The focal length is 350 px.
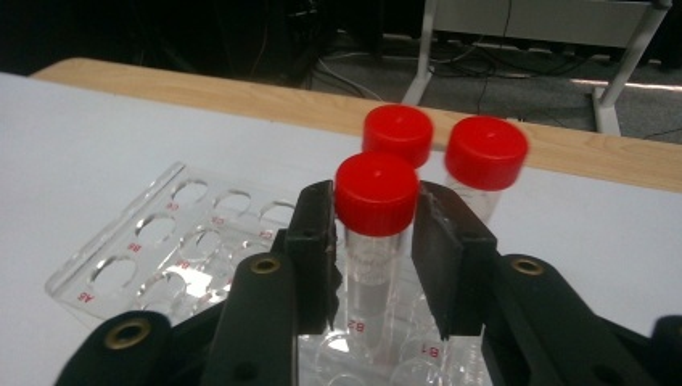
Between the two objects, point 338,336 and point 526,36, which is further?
point 526,36

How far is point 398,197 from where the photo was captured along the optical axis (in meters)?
0.072

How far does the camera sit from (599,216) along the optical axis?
0.234 meters

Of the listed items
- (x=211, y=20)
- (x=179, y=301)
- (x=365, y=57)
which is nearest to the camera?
(x=179, y=301)

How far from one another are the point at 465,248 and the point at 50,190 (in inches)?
13.06

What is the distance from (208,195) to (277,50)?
4.927ft

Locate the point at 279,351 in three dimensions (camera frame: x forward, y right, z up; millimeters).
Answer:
(50, -9, -23)

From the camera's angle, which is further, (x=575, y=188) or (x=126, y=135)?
(x=126, y=135)

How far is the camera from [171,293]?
0.130 m

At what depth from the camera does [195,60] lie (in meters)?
1.421

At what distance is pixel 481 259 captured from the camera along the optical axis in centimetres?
6.8

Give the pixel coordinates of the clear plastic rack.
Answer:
(152, 248)

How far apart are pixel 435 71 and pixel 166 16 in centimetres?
118.8

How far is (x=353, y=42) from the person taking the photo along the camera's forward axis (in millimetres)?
1996

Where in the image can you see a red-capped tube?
[373, 193]

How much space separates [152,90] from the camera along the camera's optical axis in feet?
1.418

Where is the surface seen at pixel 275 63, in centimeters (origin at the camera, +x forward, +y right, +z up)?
(154.8, -28.7, 57.1)

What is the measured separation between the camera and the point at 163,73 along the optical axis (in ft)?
1.530

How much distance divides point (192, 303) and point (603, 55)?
7.128 feet
